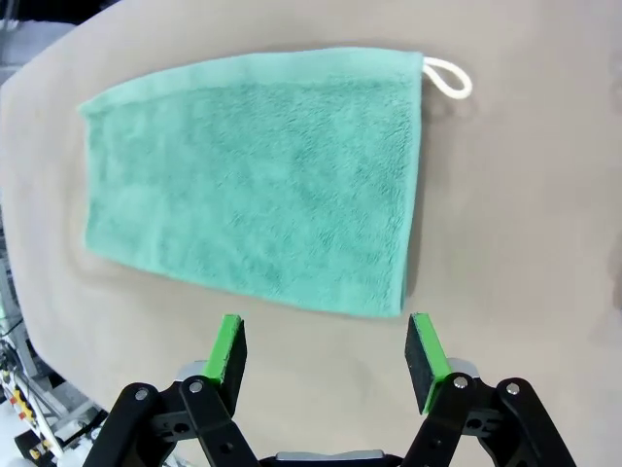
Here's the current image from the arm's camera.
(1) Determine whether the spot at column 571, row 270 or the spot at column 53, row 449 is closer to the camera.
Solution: The spot at column 571, row 270
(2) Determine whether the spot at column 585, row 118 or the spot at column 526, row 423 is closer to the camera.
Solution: The spot at column 526, row 423
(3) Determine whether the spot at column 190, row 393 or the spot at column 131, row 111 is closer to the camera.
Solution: The spot at column 190, row 393
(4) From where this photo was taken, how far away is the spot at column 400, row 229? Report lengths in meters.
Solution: Around 0.220m
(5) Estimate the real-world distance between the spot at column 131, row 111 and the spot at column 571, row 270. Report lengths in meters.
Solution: Around 0.398m
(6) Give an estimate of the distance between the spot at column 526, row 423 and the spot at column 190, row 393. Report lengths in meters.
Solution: Around 0.099m
